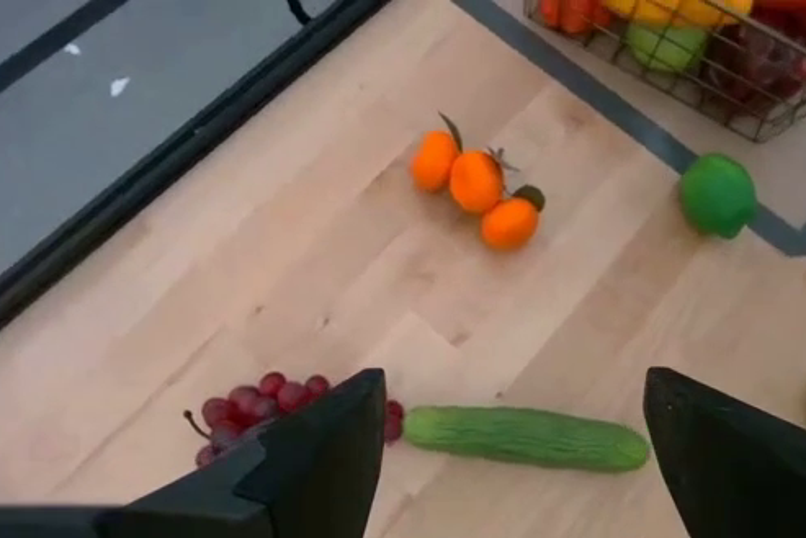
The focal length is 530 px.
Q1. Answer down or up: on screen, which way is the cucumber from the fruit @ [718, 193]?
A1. down

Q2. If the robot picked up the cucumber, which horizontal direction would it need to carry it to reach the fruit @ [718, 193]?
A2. right

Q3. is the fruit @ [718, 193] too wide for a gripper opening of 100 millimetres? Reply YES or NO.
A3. NO

